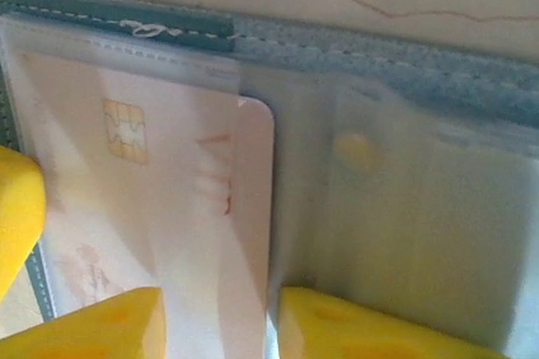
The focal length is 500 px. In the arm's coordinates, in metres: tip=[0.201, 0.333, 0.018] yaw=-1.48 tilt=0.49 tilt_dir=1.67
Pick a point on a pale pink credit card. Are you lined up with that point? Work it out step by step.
Pale pink credit card: at (182, 187)
Spot straight below the gripper: (229, 299)
Gap right in the image ≈ -0.010 m
Gap up in the image ≈ 0.023 m
Image right, in the arm's axes = (cos(yaw), sin(yaw)) = (cos(-1.48), sin(-1.48)) = (0.091, -0.996)
Image up, in the arm's axes = (-sin(yaw), cos(yaw)) = (0.996, 0.091)
Move = gap right * image right + gap up * image up = -0.010 * (0.091, -0.996) + 0.023 * (0.996, 0.091) = (0.022, 0.012) m
New position = tip + move = (0.201, 0.333) + (0.022, 0.012) = (0.223, 0.345) m
Length of the move = sqrt(0.022^2 + 0.012^2) = 0.025 m
Lined up (within 0.02 m)? 0.025 >= 0.02, so no
